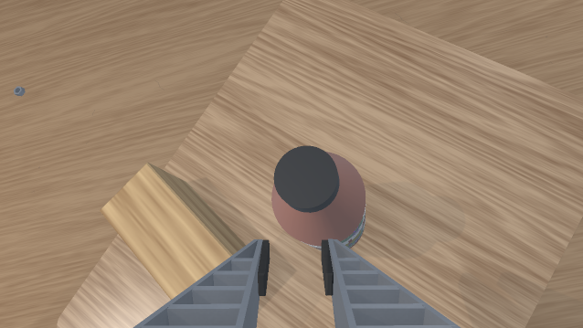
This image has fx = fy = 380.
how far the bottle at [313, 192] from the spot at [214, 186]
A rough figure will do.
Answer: around 0.20 metres
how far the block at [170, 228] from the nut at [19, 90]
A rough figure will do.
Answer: around 0.30 metres
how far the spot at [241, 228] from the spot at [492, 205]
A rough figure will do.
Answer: around 0.21 metres
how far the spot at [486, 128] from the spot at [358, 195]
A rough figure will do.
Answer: around 0.18 metres
